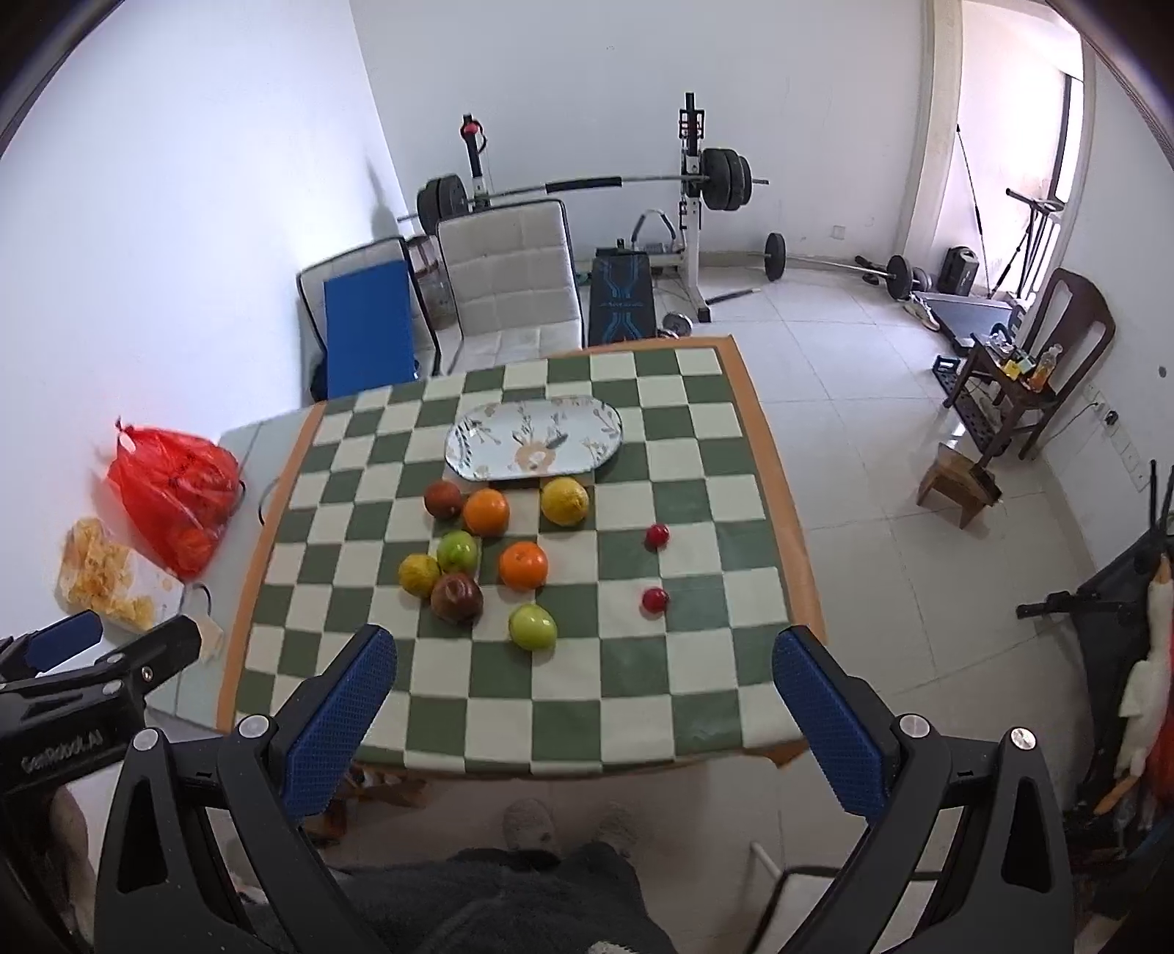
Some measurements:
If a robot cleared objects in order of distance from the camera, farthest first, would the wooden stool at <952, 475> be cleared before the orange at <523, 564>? Yes
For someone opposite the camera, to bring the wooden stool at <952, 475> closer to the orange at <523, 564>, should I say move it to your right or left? Right
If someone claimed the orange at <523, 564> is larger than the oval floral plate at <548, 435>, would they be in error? Yes
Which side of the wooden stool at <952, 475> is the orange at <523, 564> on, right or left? Left
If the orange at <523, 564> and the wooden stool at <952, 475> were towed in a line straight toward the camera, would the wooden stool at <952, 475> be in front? No
